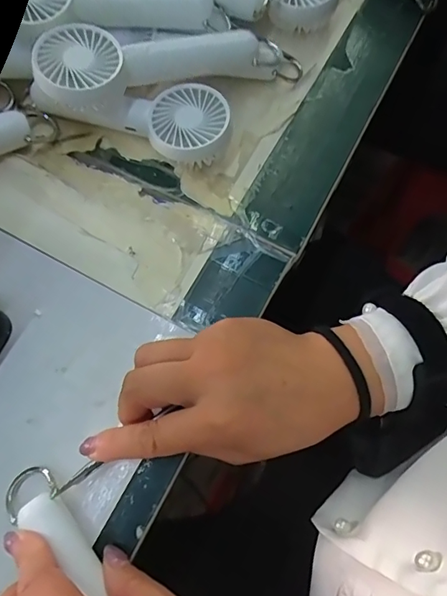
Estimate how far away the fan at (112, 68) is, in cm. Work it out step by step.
Edge pixels: (32, 65), (300, 65)
Physical size ≈ 18.4 cm
Apparent size = 300 - 32 = 268 px
Focal length ≈ 470 px
Distance from the camera = focal length × physical size / apparent size = 470 × 18.4 / 268 = 32.3 cm
